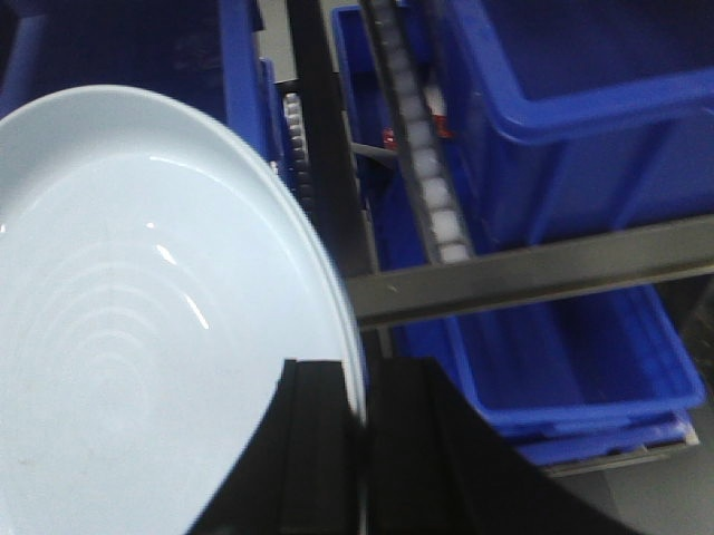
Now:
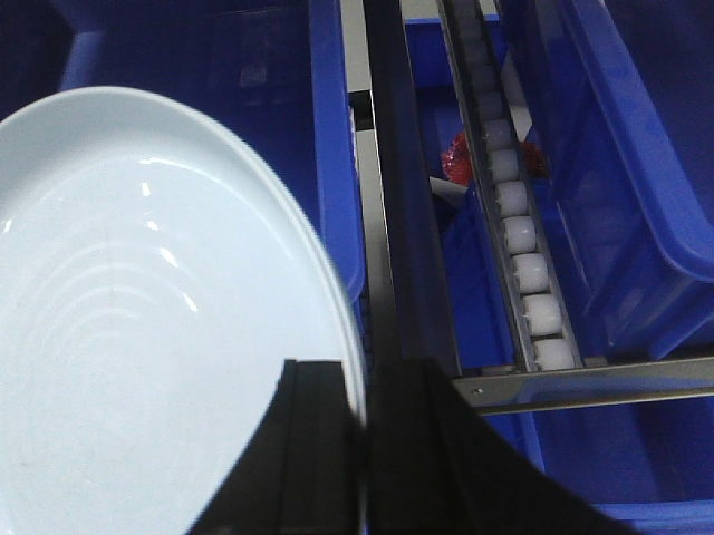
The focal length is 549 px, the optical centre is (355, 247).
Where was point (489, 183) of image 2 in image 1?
[399, 125]
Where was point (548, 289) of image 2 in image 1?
[450, 206]
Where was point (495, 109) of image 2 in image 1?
[403, 63]
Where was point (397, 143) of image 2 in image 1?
[317, 95]
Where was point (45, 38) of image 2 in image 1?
out of view
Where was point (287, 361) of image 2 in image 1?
on the gripper
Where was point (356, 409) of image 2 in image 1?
on the gripper
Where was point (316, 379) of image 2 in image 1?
on the gripper
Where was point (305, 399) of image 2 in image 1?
on the gripper
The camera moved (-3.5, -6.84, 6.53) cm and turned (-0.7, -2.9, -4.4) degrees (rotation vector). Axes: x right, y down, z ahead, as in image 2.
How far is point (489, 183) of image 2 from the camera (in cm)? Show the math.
Same point in image 1: (399, 125)
Lens distortion: small
Without the rotation = (399, 125) rotated by (0.7, 2.9, 4.4) degrees = (437, 122)
Disparity in y = 122 - 183 = -61 px
Pixels from centre = 122 - 247 = -125 px
Depth = (focal length * move down - pixels from centre * move ahead) / disparity = (549 * (-6.84) - (-125) * 6.53) / (-61) = (-3755.16 - (-816.25)) / (-61) = -2938.91 / (-61) = 48.2 cm
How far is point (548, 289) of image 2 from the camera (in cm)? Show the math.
Same point in image 1: (450, 206)
Lens distortion: small
Without the rotation = (450, 206) rotated by (0.7, 2.9, 4.4) degrees = (482, 207)
Disparity in y = 207 - 289 = -82 px
Pixels from centre = 207 - 247 = -40 px
Depth = (focal length * move down - pixels from centre * move ahead) / disparity = (549 * (-6.84) - (-40) * 6.53) / (-82) = (-3755.16 - (-261.2)) / (-82) = -3493.96 / (-82) = 42.6 cm
